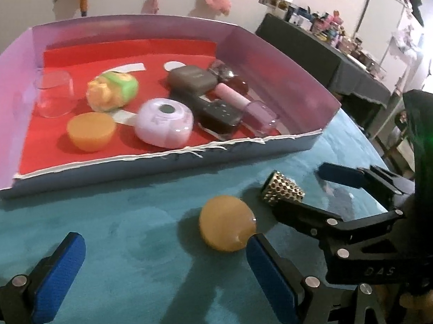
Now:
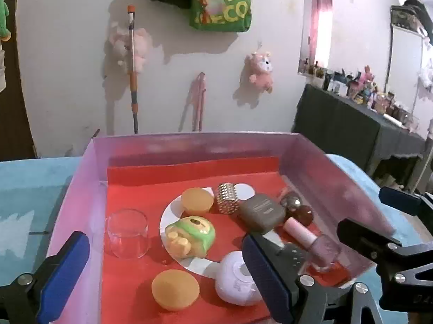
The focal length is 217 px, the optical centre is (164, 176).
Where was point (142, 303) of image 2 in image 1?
[61, 149]
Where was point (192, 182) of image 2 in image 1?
[125, 59]
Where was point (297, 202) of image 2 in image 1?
[230, 74]
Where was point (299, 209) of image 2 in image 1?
[233, 79]
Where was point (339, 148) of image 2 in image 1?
hidden
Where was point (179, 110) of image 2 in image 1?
hidden
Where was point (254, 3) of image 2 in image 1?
out of view
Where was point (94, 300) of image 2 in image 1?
[17, 154]
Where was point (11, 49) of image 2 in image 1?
out of view
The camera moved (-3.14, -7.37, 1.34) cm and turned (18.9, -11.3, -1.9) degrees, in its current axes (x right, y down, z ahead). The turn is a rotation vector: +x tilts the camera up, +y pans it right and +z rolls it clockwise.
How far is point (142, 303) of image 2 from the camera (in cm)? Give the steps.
In image 1: (61, 149)
Lens distortion: too large to triangulate
Depth by eye ≈ 15.7 cm
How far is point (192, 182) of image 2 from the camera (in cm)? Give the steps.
In image 1: (125, 59)
Lens distortion: too large to triangulate
Depth by eye ≈ 29.2 cm
